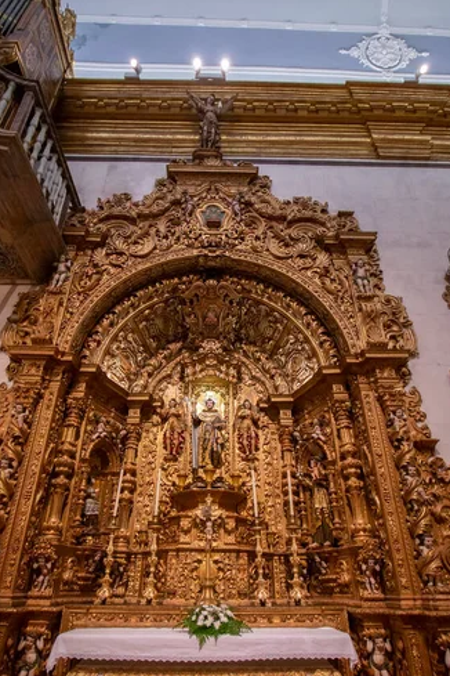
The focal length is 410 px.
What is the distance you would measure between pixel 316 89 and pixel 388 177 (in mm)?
2540

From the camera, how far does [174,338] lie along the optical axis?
737 cm

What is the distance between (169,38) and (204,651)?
14291 mm

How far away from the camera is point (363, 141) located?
28.1 feet

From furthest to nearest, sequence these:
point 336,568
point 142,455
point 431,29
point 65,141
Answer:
point 431,29 > point 65,141 > point 142,455 > point 336,568

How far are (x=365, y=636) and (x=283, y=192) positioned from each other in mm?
6936

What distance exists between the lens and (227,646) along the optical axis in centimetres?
361

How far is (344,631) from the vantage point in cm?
412

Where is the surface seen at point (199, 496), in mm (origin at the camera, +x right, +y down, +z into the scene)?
(-376, 2330, 5792)

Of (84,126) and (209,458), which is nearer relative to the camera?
(209,458)

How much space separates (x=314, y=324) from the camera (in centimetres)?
638

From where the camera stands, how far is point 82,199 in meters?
7.63

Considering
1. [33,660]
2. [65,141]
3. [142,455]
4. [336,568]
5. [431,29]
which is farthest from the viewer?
[431,29]

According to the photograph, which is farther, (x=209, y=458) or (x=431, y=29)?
(x=431, y=29)

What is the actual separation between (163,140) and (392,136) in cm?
459

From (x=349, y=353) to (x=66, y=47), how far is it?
330 inches

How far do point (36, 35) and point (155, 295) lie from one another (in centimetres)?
483

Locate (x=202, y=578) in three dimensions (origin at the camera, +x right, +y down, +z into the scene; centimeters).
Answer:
(-31, 324, 525)

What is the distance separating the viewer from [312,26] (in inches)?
486

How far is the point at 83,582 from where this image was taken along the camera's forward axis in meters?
5.03

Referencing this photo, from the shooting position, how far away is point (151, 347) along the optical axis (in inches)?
280

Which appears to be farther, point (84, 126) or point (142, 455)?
point (84, 126)

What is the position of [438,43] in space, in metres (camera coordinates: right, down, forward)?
(5.94, -8.16, 12.14)
